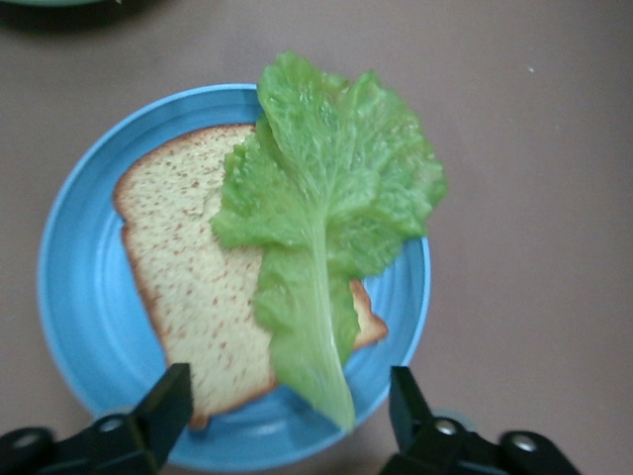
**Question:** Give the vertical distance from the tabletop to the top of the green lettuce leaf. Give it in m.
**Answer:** 0.056 metres

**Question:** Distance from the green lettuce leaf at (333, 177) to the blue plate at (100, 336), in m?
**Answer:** 0.144 metres

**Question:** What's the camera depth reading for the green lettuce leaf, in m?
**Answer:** 0.189 metres

